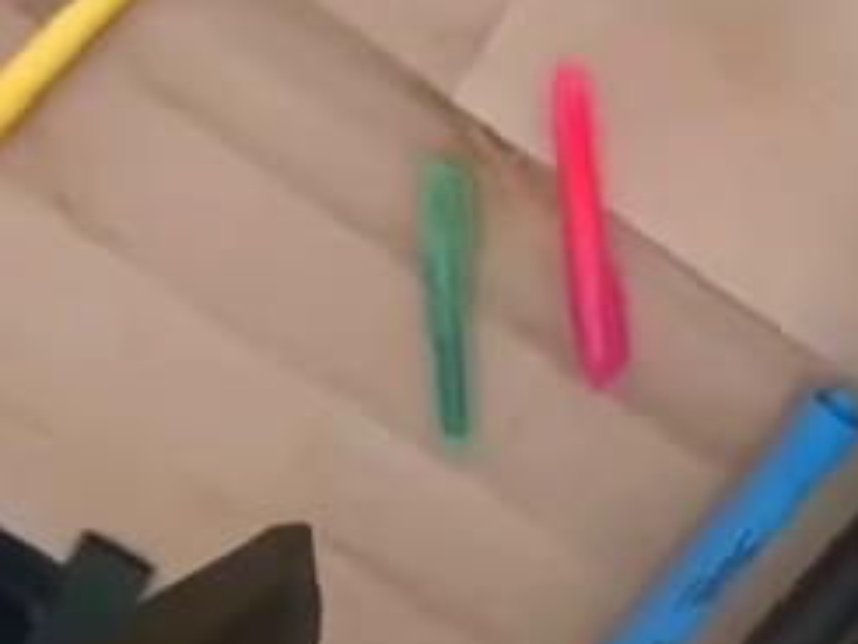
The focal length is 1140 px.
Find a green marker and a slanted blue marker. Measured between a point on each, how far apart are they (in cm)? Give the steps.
Green marker: pixel (453, 299), depth ~ 31.8 cm
Slanted blue marker: pixel (730, 547), depth ~ 32.6 cm
Offset in the image plane ~ 10.6 cm
Depth offset = 32.6 - 31.8 = 0.8 cm
Total distance = sqrt(offset in the image plane**2 + depth offset**2) = sqrt(10.6**2 + 0.8**2) = 10.6 cm
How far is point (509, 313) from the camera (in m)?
0.323
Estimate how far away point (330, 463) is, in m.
0.343
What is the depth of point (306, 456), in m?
0.343
